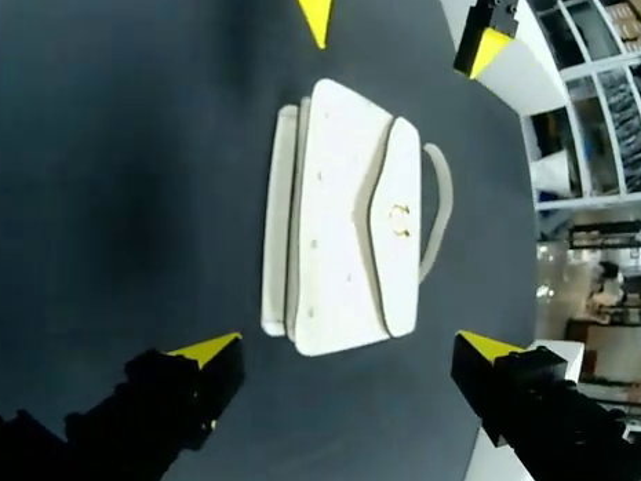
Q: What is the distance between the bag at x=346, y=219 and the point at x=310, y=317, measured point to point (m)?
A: 0.073 m.
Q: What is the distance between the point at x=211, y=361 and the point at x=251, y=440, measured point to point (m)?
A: 0.198 m.
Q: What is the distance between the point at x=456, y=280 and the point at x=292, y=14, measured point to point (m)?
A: 0.392 m.
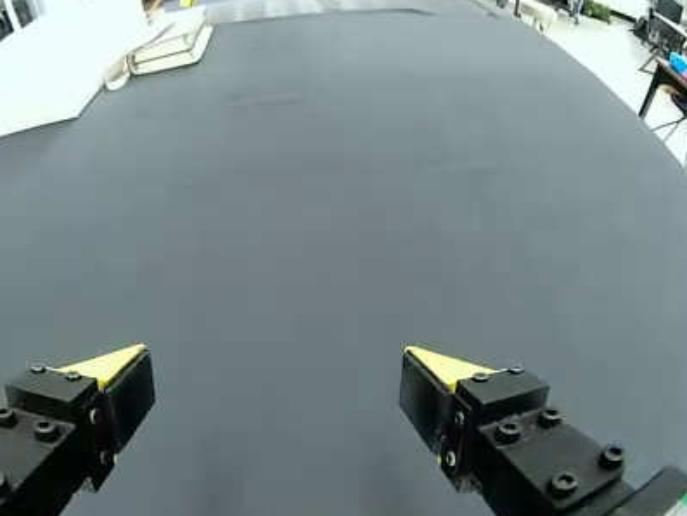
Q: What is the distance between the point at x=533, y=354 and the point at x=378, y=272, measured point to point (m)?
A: 0.151 m.
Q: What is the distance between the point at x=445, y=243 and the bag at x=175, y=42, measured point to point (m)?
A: 0.594 m.
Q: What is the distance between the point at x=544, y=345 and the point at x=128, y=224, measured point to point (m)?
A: 0.407 m.
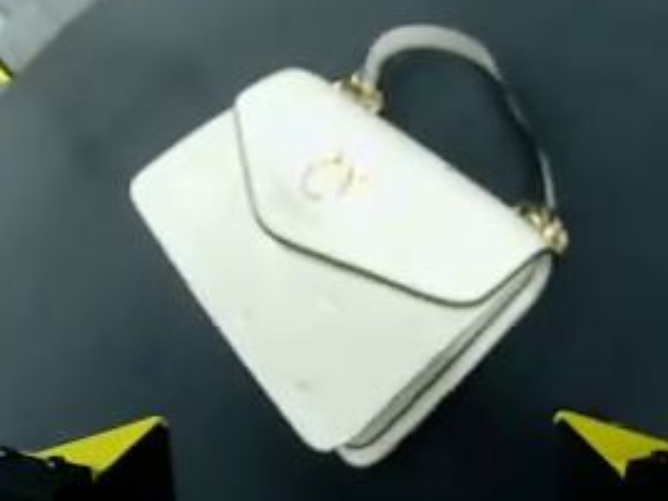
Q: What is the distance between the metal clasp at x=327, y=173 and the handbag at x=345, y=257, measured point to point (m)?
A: 0.049 m.
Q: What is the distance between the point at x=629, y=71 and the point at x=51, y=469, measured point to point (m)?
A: 0.353 m.
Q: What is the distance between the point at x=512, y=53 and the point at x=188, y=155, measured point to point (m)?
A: 0.221 m.
